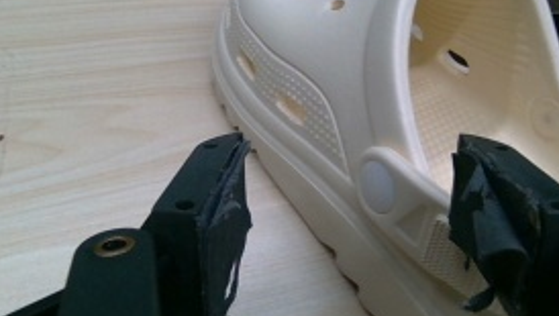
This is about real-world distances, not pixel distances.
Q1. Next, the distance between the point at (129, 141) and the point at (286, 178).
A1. 7.9 centimeters

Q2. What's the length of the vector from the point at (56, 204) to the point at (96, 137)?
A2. 3.8 centimeters

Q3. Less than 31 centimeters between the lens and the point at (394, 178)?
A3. yes

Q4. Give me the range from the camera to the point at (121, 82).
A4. 23.5 centimeters

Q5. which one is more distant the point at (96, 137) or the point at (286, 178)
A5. the point at (96, 137)

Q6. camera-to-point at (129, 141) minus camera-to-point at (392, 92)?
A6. 8.1 centimeters

